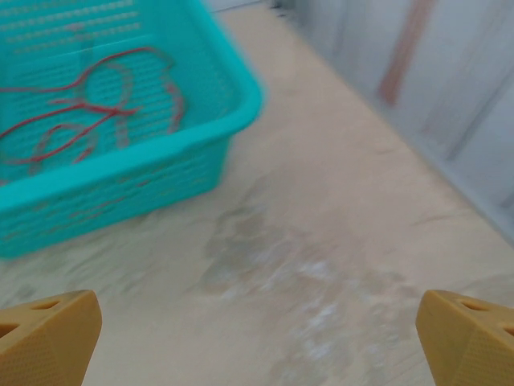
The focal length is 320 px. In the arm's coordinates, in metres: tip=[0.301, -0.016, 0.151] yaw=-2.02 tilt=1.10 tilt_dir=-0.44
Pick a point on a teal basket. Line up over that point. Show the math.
Teal basket: at (106, 200)
Where the gripper would land: (262, 370)
Error right in the image: about -0.108 m
Error up in the image: about 0.097 m
Image right, in the arm's axes = (cos(yaw), sin(yaw)) = (cos(-2.02), sin(-2.02)) = (-0.434, -0.901)
Image up, in the arm's axes = (-sin(yaw), cos(yaw)) = (0.901, -0.434)
Move = error right * image right + error up * image up = -0.108 * (-0.434, -0.901) + 0.097 * (0.901, -0.434) = (0.134, 0.055) m
Target = tip + move = (0.301, -0.016) + (0.134, 0.055) = (0.435, 0.039) m
Length of the move = sqrt(0.134^2 + 0.055^2) = 0.145 m
Lined up already (within 0.02 m)? 0.145 >= 0.02, so no
